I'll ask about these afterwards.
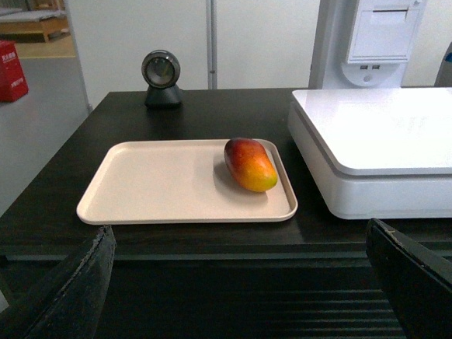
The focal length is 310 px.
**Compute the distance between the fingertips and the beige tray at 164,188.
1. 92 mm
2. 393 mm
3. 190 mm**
2

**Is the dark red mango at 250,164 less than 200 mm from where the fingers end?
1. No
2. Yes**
1

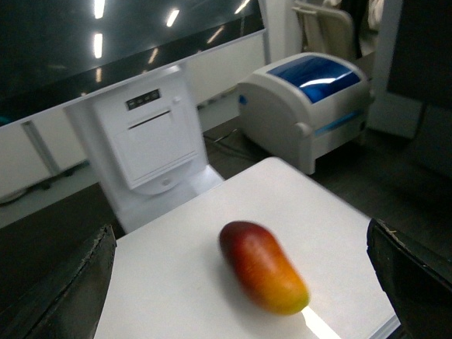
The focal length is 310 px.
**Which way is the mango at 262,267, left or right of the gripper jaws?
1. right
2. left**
1

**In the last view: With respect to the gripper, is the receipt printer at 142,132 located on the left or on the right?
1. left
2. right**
1

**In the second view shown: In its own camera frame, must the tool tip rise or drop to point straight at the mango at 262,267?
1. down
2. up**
1

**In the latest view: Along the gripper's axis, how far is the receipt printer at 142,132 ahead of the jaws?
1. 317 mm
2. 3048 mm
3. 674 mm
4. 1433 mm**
1

